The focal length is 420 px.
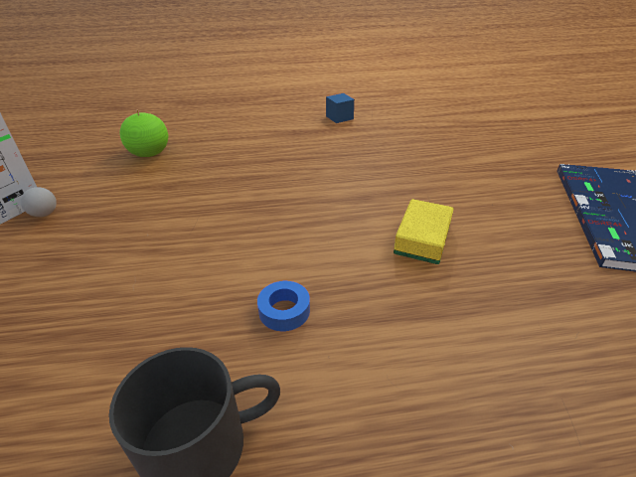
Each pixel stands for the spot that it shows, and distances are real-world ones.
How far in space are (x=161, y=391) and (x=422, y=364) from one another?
0.243 m

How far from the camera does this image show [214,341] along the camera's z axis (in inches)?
17.34

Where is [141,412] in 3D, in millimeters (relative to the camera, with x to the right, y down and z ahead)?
(-144, 142, 344)

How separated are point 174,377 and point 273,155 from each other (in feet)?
1.593

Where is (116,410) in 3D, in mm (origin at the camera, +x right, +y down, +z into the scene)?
(-145, 124, 305)

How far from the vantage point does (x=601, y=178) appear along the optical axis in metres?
0.663

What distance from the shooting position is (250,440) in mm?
359

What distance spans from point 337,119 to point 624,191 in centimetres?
50.8

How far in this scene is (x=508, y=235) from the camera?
0.575m

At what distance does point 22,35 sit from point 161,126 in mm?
1172

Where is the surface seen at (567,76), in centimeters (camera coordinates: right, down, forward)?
(64.2, -41.7, 108.6)

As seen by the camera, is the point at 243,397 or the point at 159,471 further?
the point at 243,397

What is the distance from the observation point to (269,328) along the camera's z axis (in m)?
0.453

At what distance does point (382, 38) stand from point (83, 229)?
45.88 inches

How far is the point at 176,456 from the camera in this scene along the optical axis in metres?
0.279

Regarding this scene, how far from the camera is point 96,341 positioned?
1.449 ft

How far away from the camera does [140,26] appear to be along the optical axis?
1.560 meters

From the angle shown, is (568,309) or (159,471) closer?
(159,471)

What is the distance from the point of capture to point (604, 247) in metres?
0.531

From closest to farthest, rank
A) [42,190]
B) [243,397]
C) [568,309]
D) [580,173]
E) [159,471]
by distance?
[159,471], [243,397], [568,309], [42,190], [580,173]

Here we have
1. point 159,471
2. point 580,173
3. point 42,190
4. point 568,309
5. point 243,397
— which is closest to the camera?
point 159,471

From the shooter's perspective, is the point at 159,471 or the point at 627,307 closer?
the point at 159,471

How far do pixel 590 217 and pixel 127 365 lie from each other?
0.607 m
